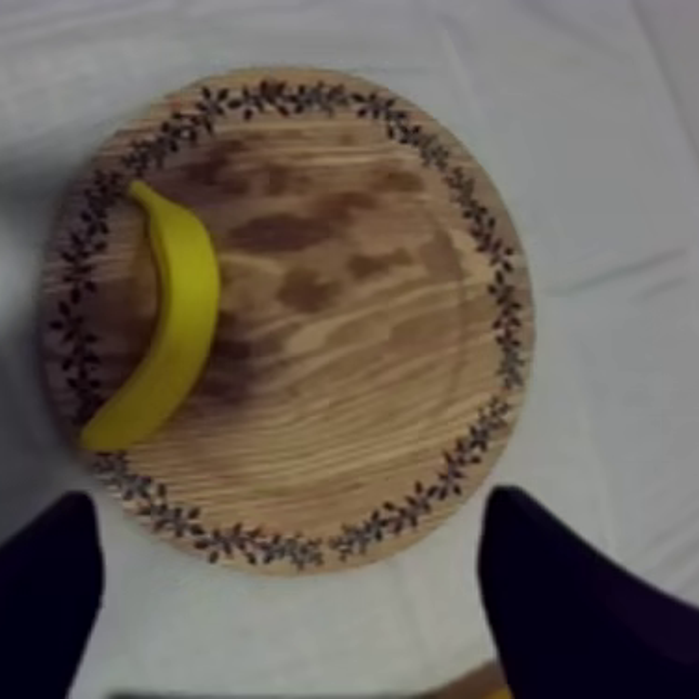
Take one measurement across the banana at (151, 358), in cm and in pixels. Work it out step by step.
Physical size ≈ 12.7 cm
Edges: (135, 444), (181, 209)
Size in pixels = √((181 - 135)² + (444 - 209)²) = 239 px
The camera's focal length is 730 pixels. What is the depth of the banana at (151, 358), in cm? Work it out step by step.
Depth = focal length × physical size / size in pixels = 730 × 12.7 / 239 = 38.8 cm
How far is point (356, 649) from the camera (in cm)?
43.2
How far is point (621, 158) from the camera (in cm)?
50.0
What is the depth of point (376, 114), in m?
0.431
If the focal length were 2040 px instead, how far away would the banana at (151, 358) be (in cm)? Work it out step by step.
Depth = focal length × physical size / size in pixels = 2040 × 12.7 / 239 = 108.4 cm
